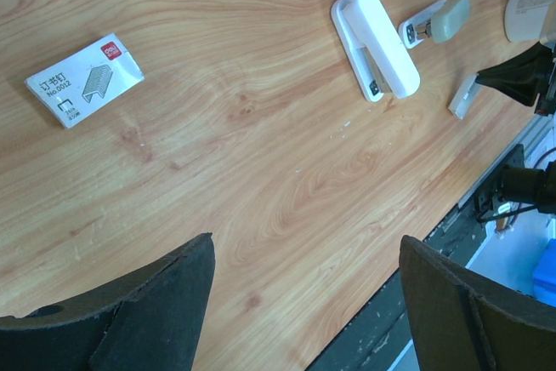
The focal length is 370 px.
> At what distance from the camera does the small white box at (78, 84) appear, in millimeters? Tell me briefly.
In this image, the depth of the small white box at (78, 84) is roughly 203 mm.
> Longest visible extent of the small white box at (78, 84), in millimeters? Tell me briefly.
Lengthwise, the small white box at (78, 84) comes in at around 54 mm.
